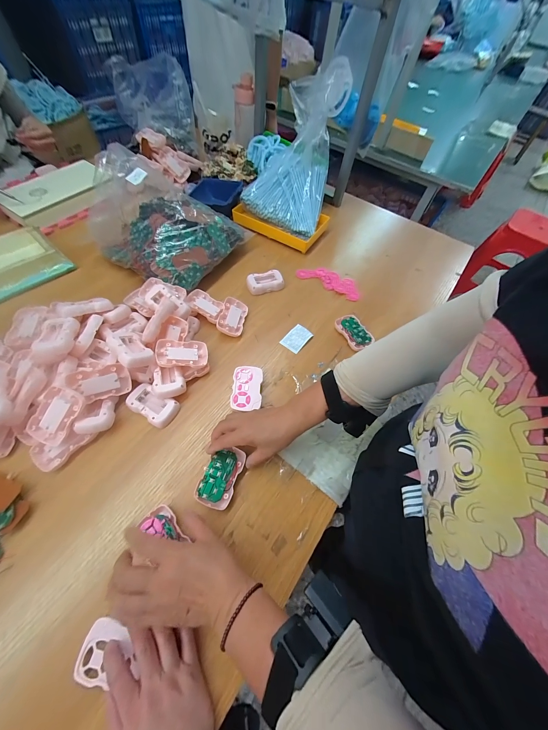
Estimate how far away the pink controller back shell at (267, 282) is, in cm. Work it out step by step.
Edges: (246, 285), (283, 278)
Actual size ≈ 9.5 cm
Size in the image = √((283 − 246)² + (285 − 278)²) = 38 px
Focal length ≈ 250 px
Depth = focal length × actual size ÷ size in the image = 250 × 9.5 ÷ 38 = 62.5 cm
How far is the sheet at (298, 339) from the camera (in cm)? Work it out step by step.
Edges: (306, 328), (286, 349)
Actual size ≈ 6.4 cm
Size in the image = √((306 − 286)² + (349 − 328)²) = 29 px
Depth = focal length × actual size ÷ size in the image = 250 × 6.4 ÷ 29 = 55.2 cm
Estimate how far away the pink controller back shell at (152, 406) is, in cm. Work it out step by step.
Edges: (132, 391), (173, 419)
Actual size ≈ 9.1 cm
Size in the image = √((173 − 132)² + (419 − 391)²) = 50 px
Depth = focal length × actual size ÷ size in the image = 250 × 9.1 ÷ 50 = 45.5 cm
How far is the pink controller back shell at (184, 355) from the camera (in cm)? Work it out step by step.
Edges: (155, 353), (207, 353)
Actual size ≈ 10.1 cm
Size in the image = 207 − 155 = 52 px
Depth = focal length × actual size ÷ size in the image = 250 × 10.1 ÷ 52 = 48.6 cm
